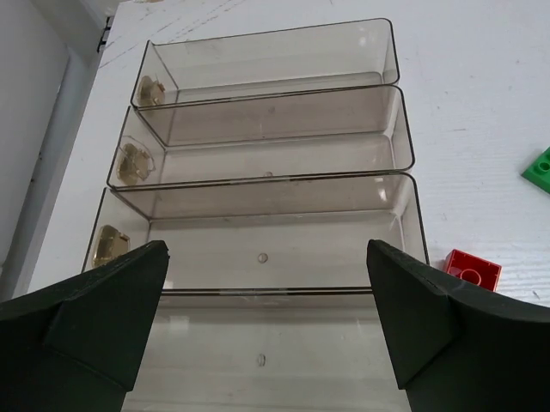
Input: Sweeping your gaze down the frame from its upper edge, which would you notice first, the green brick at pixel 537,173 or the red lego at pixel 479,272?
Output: the green brick
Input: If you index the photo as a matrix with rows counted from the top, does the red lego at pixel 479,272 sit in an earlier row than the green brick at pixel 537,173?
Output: no
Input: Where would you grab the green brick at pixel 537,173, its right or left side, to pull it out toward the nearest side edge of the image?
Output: right
